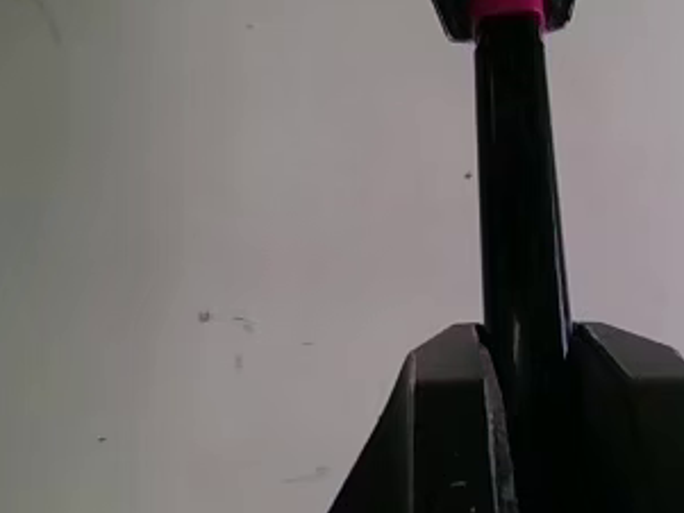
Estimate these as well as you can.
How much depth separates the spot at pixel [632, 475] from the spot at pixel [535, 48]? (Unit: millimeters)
38 mm.
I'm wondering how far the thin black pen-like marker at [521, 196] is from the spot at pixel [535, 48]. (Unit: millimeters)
Just about 20 mm.
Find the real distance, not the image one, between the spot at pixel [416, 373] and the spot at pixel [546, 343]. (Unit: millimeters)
It's about 17 mm.
